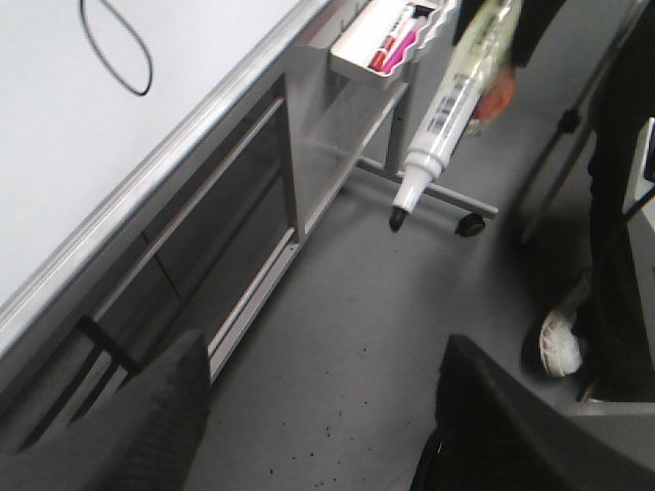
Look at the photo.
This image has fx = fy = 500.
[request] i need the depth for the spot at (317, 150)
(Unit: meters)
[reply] 0.726 m
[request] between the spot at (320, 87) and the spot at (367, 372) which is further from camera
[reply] the spot at (367, 372)
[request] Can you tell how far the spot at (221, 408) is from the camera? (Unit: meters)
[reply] 1.052 m
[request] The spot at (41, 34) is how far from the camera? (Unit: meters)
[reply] 0.295 m
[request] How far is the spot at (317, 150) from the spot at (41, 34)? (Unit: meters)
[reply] 0.457 m
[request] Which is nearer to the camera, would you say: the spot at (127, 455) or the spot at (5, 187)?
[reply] the spot at (127, 455)
